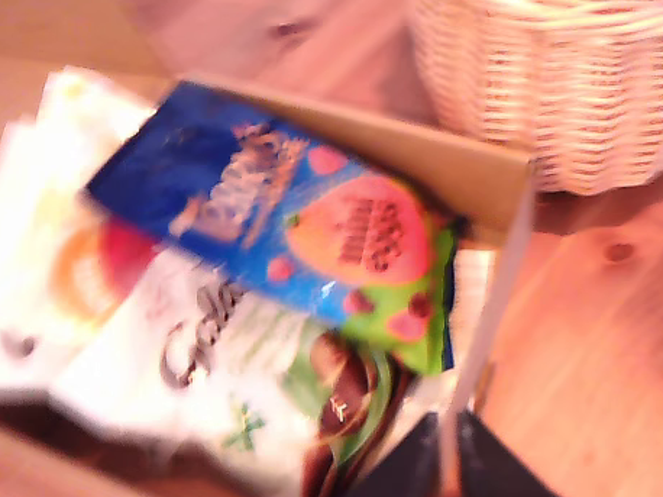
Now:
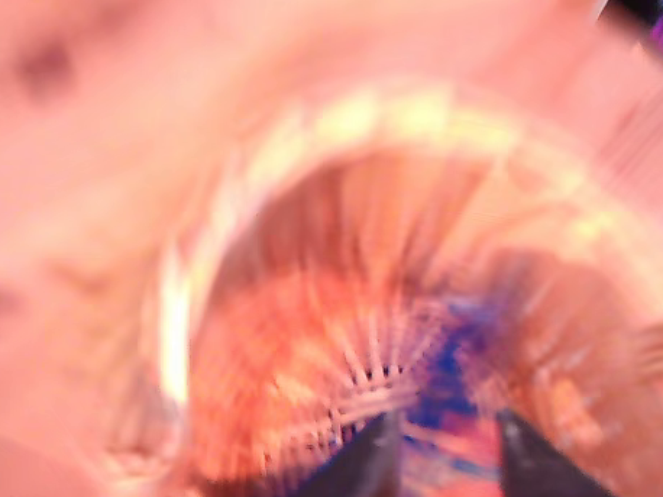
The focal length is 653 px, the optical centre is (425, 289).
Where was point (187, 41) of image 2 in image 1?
out of view
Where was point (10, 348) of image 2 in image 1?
[314, 50]
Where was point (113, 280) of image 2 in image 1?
[368, 6]
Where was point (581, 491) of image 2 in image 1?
on the gripper
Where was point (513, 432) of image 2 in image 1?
on the gripper
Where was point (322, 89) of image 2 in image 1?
out of view
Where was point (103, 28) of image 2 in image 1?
out of view
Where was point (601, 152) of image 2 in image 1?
out of view
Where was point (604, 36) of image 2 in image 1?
out of view
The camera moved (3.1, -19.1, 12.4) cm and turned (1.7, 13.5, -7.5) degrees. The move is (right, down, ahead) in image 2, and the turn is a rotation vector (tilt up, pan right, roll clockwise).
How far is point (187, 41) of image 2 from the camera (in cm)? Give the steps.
In image 1: out of view, so can't triangulate
Depth by eye ≈ 40.9 cm
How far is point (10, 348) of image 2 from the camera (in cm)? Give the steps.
In image 1: (314, 50)
Lens distortion: small
Without the rotation = (314, 50) rotated by (-1.7, -13.5, 7.5) degrees = (182, 34)
Disparity in y = 34 − 348 = -314 px
Pixels from centre = 34 − 289 = -255 px
Depth = (focal length × move down − pixels from centre × move ahead) ÷ disparity = (653 × (-19.1) − (-255) × 12.4) ÷ (-314) = (-12472.3 − (-3162)) ÷ (-314) = -9310.3 ÷ (-314) = 29.7 cm
